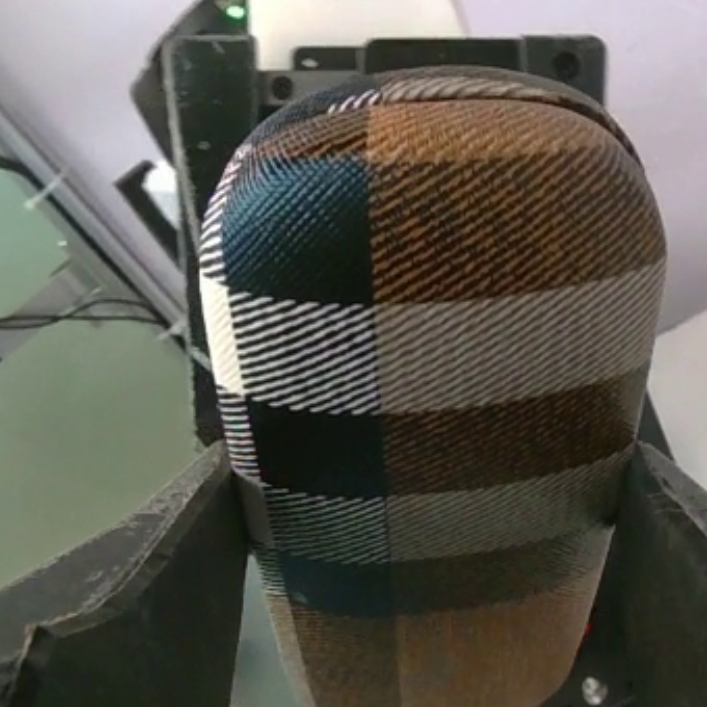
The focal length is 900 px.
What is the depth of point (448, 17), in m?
0.24
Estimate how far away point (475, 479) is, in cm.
11.9
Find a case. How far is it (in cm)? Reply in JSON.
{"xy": [446, 398], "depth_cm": 11.2}
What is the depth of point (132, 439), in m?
1.19
